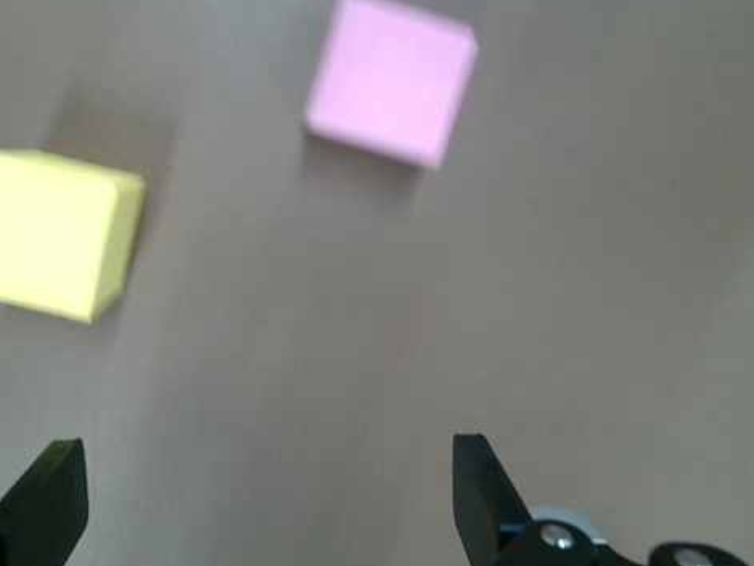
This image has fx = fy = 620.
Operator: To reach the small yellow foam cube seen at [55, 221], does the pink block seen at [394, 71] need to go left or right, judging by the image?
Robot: left
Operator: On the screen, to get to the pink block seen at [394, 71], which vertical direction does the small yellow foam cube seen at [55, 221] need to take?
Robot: up
